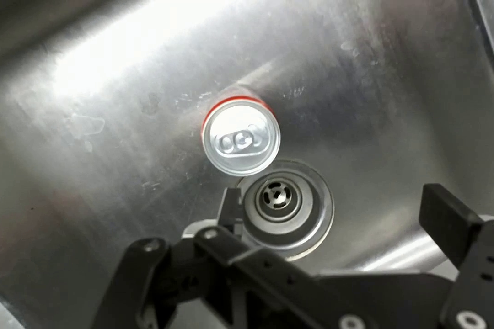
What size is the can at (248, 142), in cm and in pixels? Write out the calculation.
True span ≈ 5.7 cm
Opposite edges: (210, 108), (271, 162)
Apparent span = √((271 − 210)² + (162 − 108)²) = 81 px
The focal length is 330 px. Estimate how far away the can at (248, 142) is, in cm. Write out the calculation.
Depth = focal length × true span ÷ apparent span = 330 × 5.7 ÷ 81 = 23.2 cm
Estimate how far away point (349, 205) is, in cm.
37.1
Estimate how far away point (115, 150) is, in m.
0.327
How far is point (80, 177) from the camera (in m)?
0.328
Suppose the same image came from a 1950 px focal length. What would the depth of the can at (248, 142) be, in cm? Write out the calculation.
Depth = focal length × true span ÷ apparent span = 1950 × 5.7 ÷ 81 = 137.2 cm
